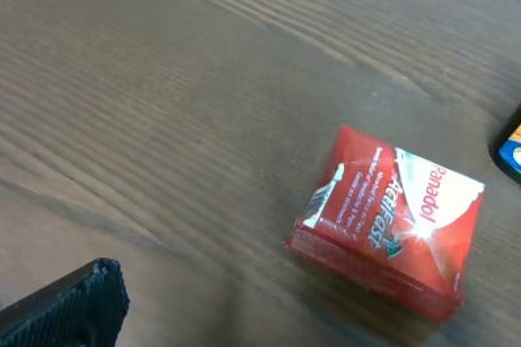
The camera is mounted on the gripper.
Prompt: Grasp planning: width of the red box at (385, 226)? No need to be exact. Tell me briefly.
Response: roughly 78 millimeters

Prompt: Depth of the red box at (385, 226) from the viewer? No need to be exact. Tell me briefly.
Response: About 203 millimeters from the camera.

